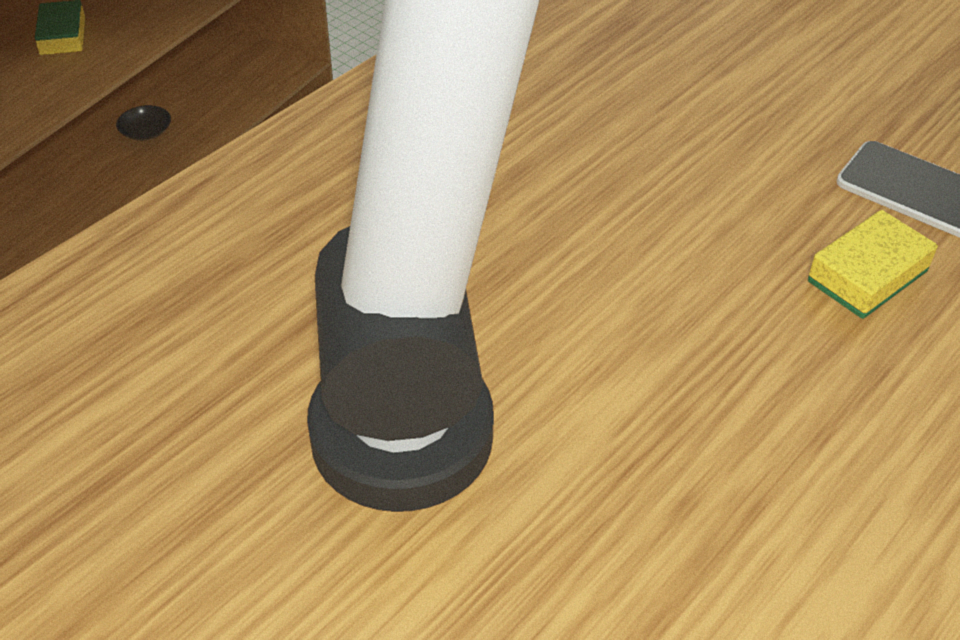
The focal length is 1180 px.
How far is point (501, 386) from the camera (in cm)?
87.4
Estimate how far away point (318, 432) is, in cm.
79.9
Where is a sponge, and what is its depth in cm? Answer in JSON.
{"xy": [871, 263], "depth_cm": 92.5}
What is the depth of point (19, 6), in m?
1.710
